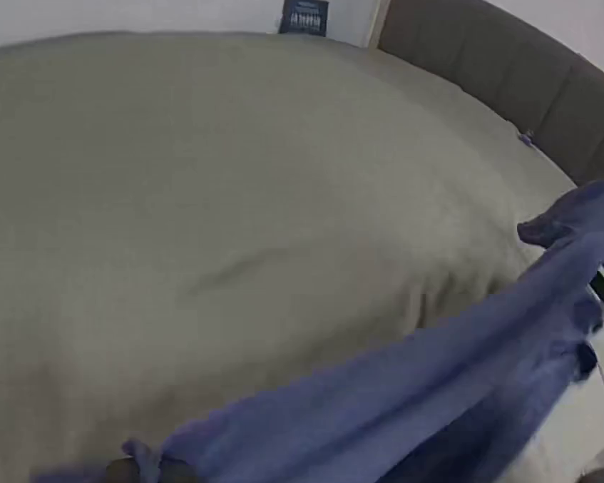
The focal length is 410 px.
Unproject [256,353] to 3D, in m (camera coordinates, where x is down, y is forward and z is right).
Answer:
(0.081, 0.288, -0.031)

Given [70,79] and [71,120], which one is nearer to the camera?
[71,120]

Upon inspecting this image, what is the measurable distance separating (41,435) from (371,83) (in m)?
0.93

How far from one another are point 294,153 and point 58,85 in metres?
0.38

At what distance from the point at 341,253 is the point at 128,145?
27.1 cm

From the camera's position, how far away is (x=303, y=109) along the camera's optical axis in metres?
0.67

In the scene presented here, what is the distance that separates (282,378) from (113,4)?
3.126ft

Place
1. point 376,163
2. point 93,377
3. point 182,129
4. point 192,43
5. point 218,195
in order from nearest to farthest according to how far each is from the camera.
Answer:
point 93,377
point 218,195
point 182,129
point 376,163
point 192,43

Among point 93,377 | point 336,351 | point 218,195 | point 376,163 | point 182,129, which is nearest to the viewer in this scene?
point 93,377

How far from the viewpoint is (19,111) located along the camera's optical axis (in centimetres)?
44.2

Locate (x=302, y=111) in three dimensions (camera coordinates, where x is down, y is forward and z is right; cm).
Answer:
(-21.1, 65.6, 1.0)

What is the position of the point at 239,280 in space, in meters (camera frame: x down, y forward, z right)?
(0.032, 0.335, -0.052)

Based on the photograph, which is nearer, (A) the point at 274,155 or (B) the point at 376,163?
(A) the point at 274,155

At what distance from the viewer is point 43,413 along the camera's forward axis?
7.65 inches

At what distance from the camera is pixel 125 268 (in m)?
0.30

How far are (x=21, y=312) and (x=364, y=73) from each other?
0.94 m

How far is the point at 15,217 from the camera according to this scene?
0.30 metres

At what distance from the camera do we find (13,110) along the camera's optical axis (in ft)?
1.45

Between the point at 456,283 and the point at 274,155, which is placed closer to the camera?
the point at 456,283

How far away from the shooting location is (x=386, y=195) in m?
0.53

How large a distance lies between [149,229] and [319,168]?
25.4cm

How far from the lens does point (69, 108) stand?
478 millimetres

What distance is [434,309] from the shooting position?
401 mm
